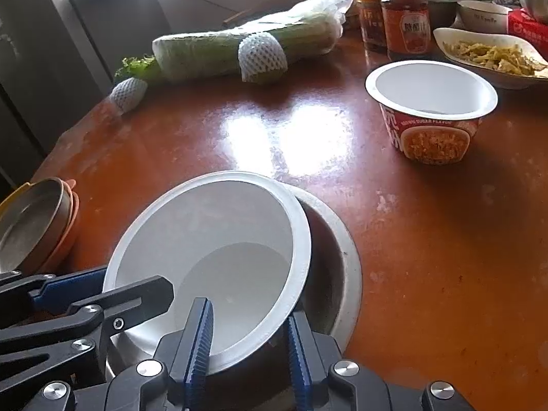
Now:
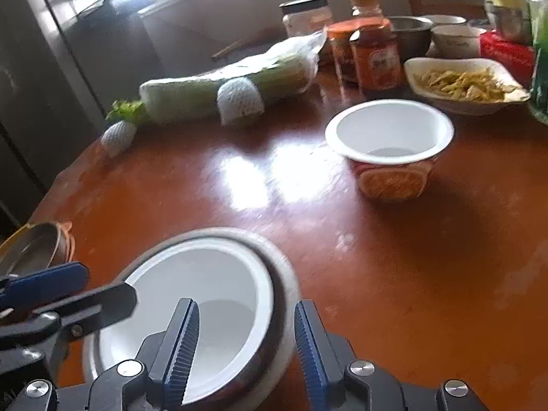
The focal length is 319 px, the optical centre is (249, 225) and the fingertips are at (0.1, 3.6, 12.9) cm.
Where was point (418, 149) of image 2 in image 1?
[462, 111]
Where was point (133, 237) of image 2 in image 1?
[144, 195]
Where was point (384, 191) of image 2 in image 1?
[427, 151]
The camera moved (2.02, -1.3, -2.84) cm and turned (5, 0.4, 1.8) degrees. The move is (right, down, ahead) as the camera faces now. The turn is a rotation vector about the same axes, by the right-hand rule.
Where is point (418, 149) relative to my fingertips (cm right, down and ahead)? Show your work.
Same point in image 1: (462, 111)
Lens distortion: too large to triangulate
Estimated depth ≈ 26.1 cm
Right of the camera ≈ 15.7 cm
Down from the camera ≈ -7.0 cm
Offset = (right, down, depth) - fingertips = (15.7, -7.0, 26.1) - (0.1, 3.6, 12.9) = (15.6, -10.6, 13.2) cm
Between the fingers? no
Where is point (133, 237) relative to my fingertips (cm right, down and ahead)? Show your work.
Same point in image 1: (144, 195)
Lens distortion: too large to triangulate
Estimated depth ≈ 33.2 cm
Right of the camera ≈ -12.8 cm
Down from the camera ≈ 1.3 cm
Offset = (right, down, depth) - fingertips = (-12.8, 1.3, 33.2) - (0.1, 3.6, 12.9) = (-12.9, -2.3, 20.3) cm
Between the fingers? no
